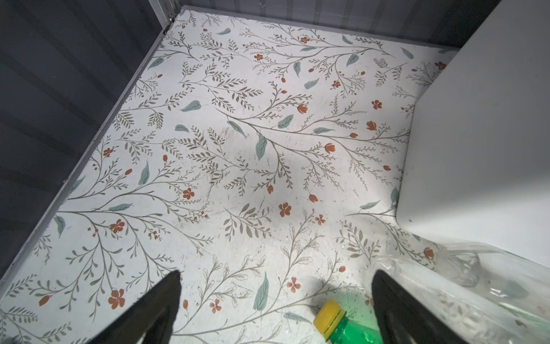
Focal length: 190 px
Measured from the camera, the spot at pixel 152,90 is 31.5 centimetres away.
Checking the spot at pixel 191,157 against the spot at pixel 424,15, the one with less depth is the spot at pixel 191,157.
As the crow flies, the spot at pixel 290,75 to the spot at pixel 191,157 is 20.2 centimetres.
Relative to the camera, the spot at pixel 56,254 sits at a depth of 22.7 centimetres.
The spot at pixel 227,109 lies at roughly 30.1 centimetres from the camera.
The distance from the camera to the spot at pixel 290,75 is 32.4 centimetres.
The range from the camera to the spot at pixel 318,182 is 25.7 centimetres.
